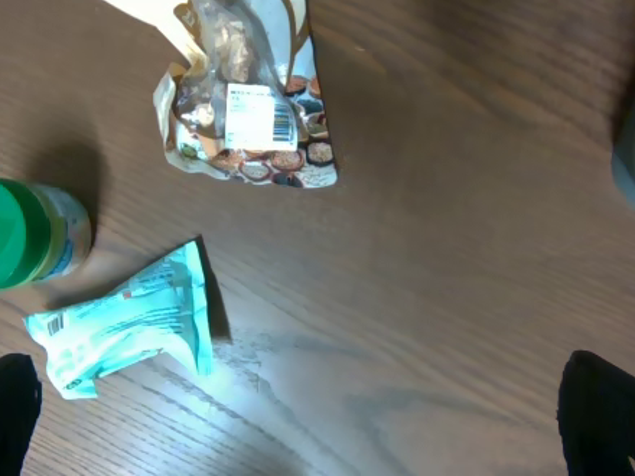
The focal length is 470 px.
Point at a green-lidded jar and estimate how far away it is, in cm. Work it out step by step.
Pixel: (5, 228)
Endpoints: (5, 179), (5, 287)
Apparent size = 287 − 179 = 108 px
Real size ≈ 6.0 cm
Distance from the camera = focal length × real size ÷ apparent size = 470 × 6.0 ÷ 108 = 26.1 cm
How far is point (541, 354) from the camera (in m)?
0.305
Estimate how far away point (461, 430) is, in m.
0.309
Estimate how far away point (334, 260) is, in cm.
32.1
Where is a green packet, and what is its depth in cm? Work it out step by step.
Pixel: (114, 331)
Endpoints: (49, 377), (205, 305)
Apparent size = √((205 − 49)² + (377 − 305)²) = 172 px
Real size ≈ 10.8 cm
Distance from the camera = focal length × real size ÷ apparent size = 470 × 10.8 ÷ 172 = 29.5 cm
